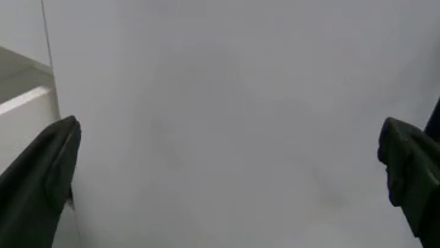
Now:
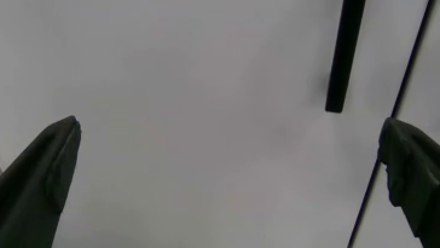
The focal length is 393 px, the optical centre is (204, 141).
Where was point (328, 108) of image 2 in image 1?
hidden
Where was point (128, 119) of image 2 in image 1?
[201, 141]
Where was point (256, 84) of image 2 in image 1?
[337, 136]
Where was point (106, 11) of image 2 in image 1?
[209, 40]
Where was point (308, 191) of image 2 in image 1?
out of view
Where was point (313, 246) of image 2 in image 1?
out of view
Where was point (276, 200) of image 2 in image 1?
out of view
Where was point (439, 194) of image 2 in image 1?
on the gripper
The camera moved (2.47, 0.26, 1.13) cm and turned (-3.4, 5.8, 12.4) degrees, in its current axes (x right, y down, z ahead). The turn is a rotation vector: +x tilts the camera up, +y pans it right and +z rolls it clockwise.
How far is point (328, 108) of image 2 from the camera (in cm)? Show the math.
In image 1: hidden, so can't triangulate
Estimated depth ~ 24.6 cm
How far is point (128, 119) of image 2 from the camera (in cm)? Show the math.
In image 1: (201, 141)
Lens distortion: small
Without the rotation = (201, 141) rotated by (3.4, -5.8, -12.4) degrees = (159, 123)
Disparity in x = 159 - 128 = 31 px
Pixels from centre = 159 - 204 = -45 px
Depth = (focal length * move right - pixels from centre * move ahead) / disparity = (393 * 2.47 - (-45) * 1.13) / 31 = (970.71 - (-50.85)) / 31 = 1021.56 / 31 = 33.0 cm
